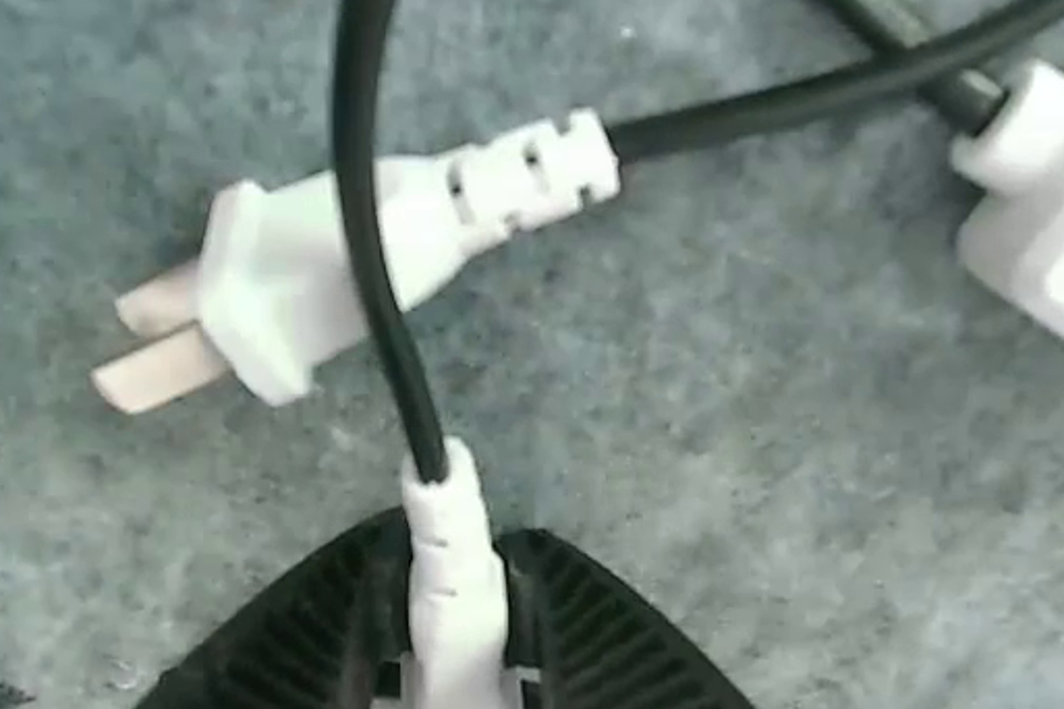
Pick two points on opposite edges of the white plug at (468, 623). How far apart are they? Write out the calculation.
Actual size ≈ 1.1 cm
Opposite edges: (409, 625), (506, 622)
Apparent size = √((506 - 409)² + (625 - 622)²) = 97 px
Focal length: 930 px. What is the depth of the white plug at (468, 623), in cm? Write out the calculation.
Depth = focal length × actual size / apparent size = 930 × 1.1 / 97 = 10.5 cm
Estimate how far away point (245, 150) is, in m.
0.102
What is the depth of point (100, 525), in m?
0.119
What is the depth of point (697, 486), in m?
0.121
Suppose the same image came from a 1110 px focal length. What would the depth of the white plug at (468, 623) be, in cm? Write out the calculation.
Depth = focal length × actual size / apparent size = 1110 × 1.1 / 97 = 12.6 cm
